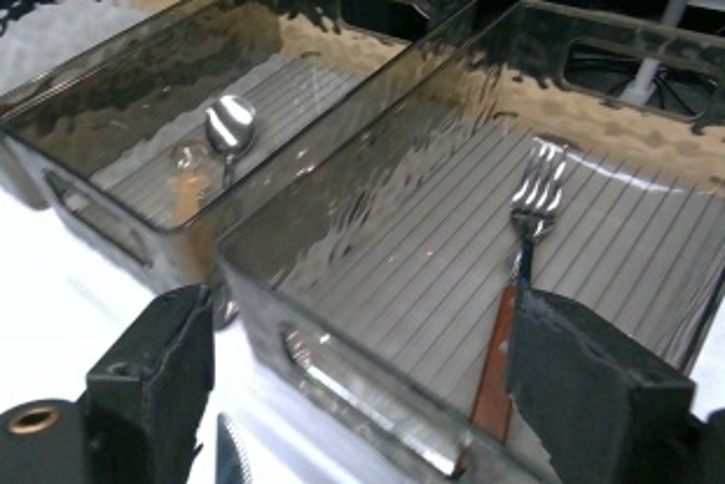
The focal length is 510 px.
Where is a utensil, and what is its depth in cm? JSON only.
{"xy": [230, 125], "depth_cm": 34.7}
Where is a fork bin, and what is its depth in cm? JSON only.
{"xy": [368, 260], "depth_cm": 28.4}
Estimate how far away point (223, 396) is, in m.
0.241
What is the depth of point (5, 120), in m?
0.284
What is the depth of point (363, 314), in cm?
26.2
